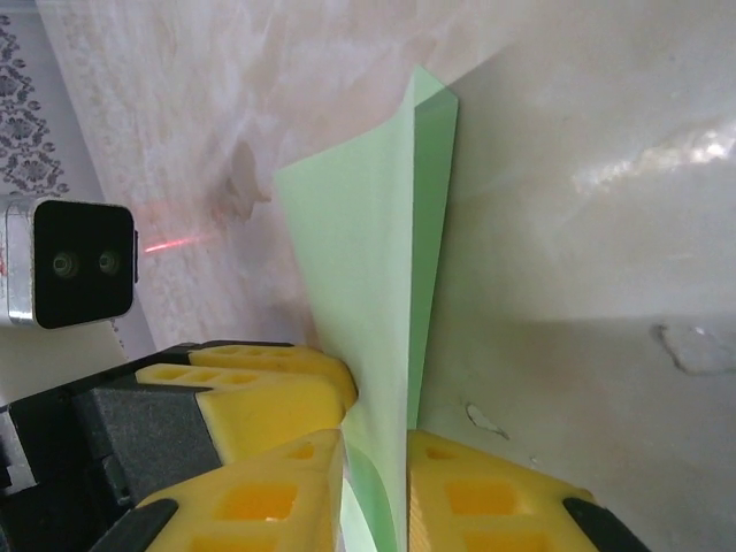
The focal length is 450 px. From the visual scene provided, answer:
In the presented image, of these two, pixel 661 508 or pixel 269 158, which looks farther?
pixel 269 158

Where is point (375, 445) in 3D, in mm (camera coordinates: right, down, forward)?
(2, 52, 143)

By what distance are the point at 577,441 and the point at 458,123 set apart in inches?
2.51

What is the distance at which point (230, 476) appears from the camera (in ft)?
0.232

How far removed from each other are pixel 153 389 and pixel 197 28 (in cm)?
13.8

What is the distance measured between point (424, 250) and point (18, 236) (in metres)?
0.129

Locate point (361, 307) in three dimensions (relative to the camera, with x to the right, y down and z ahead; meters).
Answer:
(-0.002, 0.008, 0.130)

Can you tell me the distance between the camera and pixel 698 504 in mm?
69

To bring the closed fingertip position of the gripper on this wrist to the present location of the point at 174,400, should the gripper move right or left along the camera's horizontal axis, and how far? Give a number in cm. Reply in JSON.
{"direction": "left", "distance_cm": 5.2}

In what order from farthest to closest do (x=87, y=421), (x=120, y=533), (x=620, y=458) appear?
(x=87, y=421) → (x=620, y=458) → (x=120, y=533)

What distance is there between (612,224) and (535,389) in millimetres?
37

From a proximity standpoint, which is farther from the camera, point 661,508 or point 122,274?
point 122,274

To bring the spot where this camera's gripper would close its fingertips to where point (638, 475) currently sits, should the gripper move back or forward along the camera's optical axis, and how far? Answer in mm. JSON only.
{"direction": "back", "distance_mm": 18}

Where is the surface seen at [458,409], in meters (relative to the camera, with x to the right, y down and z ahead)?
(0.022, 0.032, 0.111)

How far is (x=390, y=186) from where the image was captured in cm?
10.3

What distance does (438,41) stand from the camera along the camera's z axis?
3.26 inches

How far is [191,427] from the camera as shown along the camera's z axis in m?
0.120

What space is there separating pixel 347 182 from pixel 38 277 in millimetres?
104

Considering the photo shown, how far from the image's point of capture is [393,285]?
4.40 inches

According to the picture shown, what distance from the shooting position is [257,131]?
15.7cm

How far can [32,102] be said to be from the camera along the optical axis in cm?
62.9

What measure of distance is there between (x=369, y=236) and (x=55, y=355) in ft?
0.390

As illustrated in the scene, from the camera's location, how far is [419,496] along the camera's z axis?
2.59 inches

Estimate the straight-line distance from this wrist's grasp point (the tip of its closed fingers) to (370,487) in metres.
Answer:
0.068

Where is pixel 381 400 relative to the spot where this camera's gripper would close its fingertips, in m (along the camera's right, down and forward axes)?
(0.003, 0.000, 0.040)

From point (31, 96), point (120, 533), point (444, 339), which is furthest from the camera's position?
point (31, 96)

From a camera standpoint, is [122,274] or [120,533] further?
[122,274]
